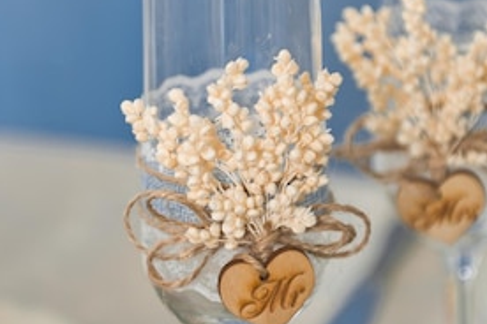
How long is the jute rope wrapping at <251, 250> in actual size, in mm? Around 70 millimetres long.
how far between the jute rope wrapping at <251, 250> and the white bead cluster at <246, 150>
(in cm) ~3.4 centimetres
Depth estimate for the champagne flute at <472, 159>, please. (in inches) Close to 32.0 inches.
